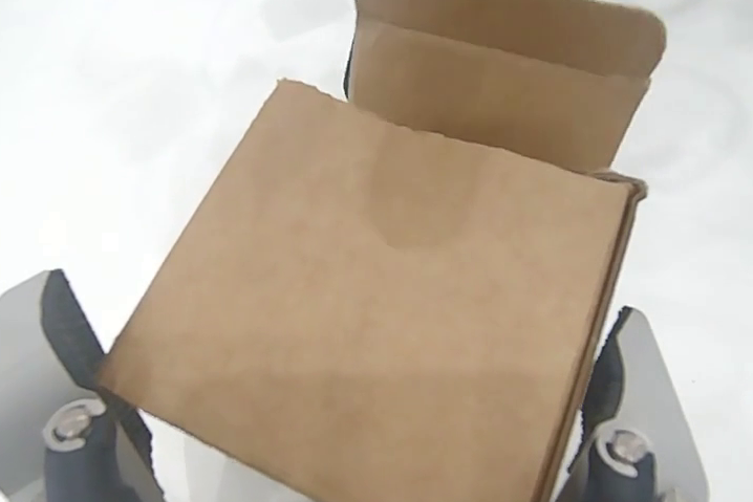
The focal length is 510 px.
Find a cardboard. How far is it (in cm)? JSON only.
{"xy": [374, 314], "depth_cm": 9.4}
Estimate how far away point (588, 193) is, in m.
0.102
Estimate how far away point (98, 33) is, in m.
0.258
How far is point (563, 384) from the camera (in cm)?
8.6
